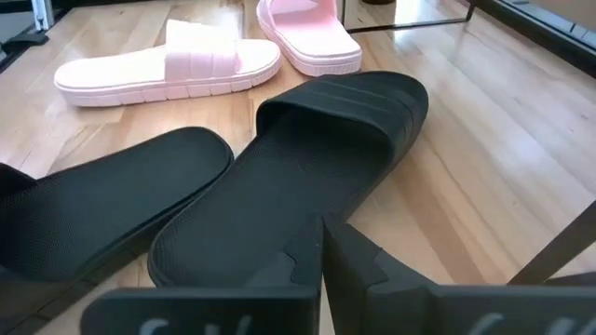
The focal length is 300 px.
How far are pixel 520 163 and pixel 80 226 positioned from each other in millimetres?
341

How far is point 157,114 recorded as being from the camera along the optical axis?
1.069ft

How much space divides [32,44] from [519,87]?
68.4 centimetres

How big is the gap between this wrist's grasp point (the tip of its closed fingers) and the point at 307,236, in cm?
2.7

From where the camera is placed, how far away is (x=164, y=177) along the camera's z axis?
0.756 feet

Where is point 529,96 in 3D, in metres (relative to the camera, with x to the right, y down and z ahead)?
(0.251, -0.079, 0.321)

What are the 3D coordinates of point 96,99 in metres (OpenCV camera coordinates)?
(-0.213, -0.076, 0.322)

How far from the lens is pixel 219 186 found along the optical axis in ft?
0.691

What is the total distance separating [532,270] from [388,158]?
10.0 centimetres

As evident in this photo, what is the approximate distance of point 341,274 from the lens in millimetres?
77

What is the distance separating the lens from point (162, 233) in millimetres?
183

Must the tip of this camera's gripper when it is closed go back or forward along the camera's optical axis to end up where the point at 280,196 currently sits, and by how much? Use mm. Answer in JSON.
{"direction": "forward", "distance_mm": 94}

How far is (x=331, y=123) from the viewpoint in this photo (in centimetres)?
24.0

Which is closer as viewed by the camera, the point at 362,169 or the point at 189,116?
the point at 362,169

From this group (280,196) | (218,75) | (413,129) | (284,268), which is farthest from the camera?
(218,75)

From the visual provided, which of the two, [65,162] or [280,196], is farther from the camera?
[65,162]

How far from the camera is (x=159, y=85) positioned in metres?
0.326

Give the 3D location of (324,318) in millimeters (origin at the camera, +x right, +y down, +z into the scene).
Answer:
(17, 86, 174)

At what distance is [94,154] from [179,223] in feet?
0.524

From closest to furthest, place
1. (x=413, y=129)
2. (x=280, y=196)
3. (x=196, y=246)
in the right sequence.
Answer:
(x=196, y=246) → (x=280, y=196) → (x=413, y=129)

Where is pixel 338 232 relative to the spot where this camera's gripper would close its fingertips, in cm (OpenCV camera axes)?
(0.2, -0.1, -2.3)

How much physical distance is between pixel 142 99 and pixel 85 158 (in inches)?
3.55

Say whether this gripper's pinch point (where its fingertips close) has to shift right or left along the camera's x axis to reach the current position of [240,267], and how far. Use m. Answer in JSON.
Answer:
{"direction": "left", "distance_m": 0.041}

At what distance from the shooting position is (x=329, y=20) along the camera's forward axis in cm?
41.5

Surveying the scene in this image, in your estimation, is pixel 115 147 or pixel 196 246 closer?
pixel 196 246

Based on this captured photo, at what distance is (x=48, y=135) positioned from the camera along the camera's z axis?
31.0cm

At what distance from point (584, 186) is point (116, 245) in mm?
345
